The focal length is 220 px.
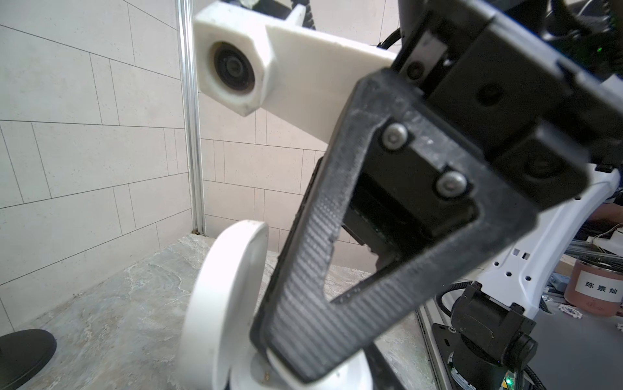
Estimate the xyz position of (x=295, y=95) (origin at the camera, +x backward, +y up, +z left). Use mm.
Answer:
(-102, 49, 3)

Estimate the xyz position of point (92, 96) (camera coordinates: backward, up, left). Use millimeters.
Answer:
(-461, 221, 442)

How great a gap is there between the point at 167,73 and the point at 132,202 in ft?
1.156

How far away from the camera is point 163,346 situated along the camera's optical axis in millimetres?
376

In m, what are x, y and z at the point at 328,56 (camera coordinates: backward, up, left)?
(-0.089, 0.058, -0.011)

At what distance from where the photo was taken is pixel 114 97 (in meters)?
0.503

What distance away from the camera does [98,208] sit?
1.662ft

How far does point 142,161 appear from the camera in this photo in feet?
1.938

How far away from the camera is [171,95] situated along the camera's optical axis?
63.8cm

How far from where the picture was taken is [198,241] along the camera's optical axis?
718 mm

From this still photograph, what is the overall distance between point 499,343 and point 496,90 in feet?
1.247

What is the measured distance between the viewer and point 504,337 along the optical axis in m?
0.294

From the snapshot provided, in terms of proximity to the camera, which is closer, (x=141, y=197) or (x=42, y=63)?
(x=42, y=63)

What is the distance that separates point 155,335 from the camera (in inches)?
15.59

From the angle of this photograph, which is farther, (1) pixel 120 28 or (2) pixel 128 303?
(1) pixel 120 28

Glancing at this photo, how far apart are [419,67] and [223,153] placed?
733 mm

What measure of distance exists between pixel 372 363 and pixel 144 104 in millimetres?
728

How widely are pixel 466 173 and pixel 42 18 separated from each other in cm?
66.0

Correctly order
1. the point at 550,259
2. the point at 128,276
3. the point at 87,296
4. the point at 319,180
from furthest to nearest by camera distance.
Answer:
the point at 128,276 > the point at 87,296 > the point at 550,259 > the point at 319,180

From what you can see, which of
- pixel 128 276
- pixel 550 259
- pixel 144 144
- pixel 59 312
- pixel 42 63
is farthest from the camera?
pixel 144 144

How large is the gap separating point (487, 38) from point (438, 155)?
1.12 inches

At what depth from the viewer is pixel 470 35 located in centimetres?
6.1

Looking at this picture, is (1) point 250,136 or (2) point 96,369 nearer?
(2) point 96,369
